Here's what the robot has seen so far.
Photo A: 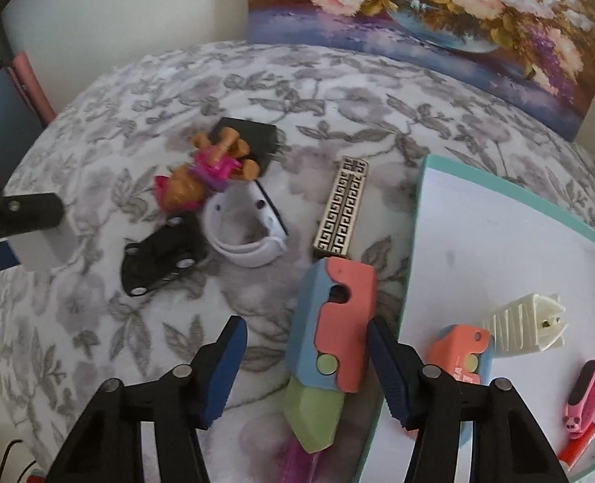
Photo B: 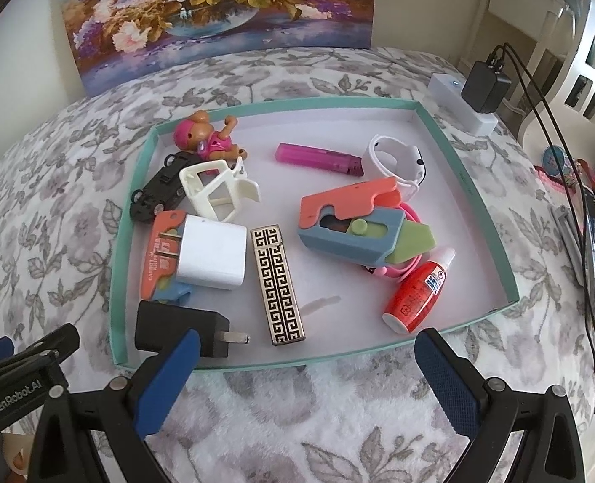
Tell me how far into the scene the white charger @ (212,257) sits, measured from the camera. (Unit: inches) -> 5.9 inches from the camera.
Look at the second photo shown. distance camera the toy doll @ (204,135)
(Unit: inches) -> About 8.3 inches from the camera.
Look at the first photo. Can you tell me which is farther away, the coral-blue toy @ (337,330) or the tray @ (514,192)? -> That's the tray.
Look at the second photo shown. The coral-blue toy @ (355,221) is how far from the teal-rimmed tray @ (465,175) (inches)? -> The distance is about 5.1 inches.
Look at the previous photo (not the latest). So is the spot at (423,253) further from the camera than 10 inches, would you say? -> no
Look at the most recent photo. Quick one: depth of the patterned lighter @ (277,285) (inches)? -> 6.4 inches.
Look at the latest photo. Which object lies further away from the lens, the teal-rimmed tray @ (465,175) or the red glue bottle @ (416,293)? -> Probably the teal-rimmed tray.
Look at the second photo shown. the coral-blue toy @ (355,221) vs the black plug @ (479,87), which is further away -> That's the black plug.
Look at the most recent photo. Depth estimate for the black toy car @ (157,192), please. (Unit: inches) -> It's 7.5 inches away.
